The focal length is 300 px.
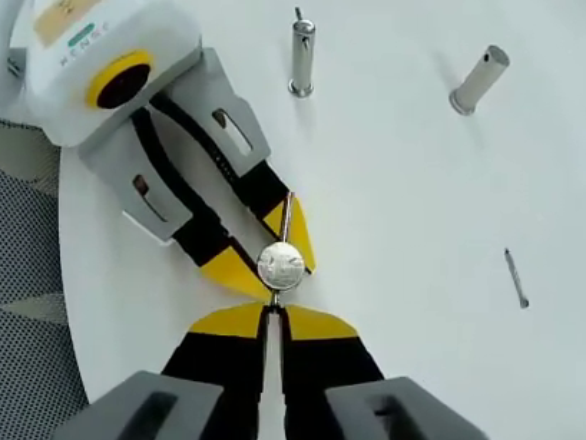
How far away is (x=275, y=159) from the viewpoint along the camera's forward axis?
0.198 meters

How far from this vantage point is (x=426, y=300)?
0.181 m

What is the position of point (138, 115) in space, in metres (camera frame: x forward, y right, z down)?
(0.125, -0.074, -0.049)

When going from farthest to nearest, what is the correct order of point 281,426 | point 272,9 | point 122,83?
1. point 272,9
2. point 281,426
3. point 122,83

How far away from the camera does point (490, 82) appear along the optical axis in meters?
0.169

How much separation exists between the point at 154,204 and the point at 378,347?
15.5 centimetres

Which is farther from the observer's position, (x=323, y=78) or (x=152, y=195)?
(x=323, y=78)

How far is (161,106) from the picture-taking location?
0.132m

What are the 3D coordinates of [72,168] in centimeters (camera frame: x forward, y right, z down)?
(19.2, -17.5, -3.5)

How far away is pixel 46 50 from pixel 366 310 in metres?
0.198

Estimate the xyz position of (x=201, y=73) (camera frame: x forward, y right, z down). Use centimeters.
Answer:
(12.4, -4.2, -6.8)

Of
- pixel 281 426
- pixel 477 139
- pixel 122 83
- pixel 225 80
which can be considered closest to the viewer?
pixel 122 83

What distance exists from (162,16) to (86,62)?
27mm

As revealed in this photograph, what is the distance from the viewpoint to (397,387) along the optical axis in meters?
0.060

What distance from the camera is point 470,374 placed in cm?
17.0

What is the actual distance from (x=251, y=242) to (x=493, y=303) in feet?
0.592

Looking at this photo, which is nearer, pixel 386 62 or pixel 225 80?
pixel 225 80

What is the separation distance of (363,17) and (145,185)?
23.9 cm

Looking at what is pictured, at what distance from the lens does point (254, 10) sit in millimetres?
228

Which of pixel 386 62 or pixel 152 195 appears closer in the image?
pixel 152 195

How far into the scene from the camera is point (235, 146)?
140mm

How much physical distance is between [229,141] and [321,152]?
7.9 cm

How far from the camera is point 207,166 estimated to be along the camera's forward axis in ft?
0.640
